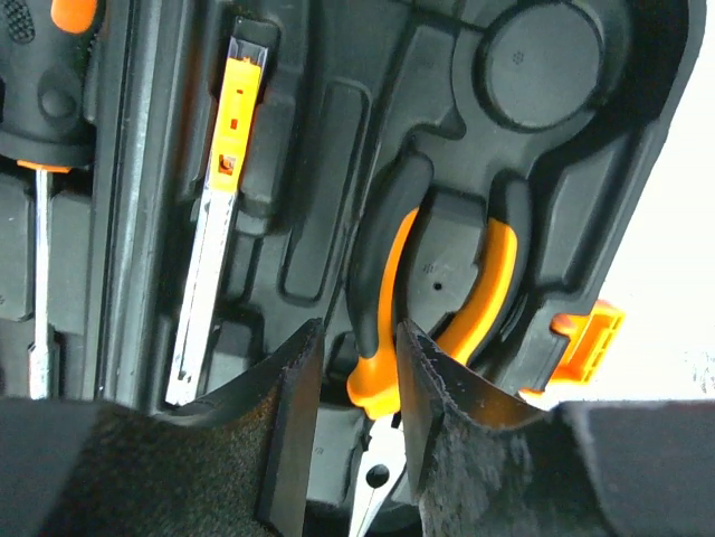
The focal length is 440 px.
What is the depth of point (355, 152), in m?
0.152
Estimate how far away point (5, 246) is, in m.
0.140
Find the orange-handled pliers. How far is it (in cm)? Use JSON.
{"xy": [492, 281], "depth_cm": 15.2}
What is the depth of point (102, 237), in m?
0.136
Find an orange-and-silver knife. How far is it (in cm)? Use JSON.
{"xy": [225, 224], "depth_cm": 14.3}
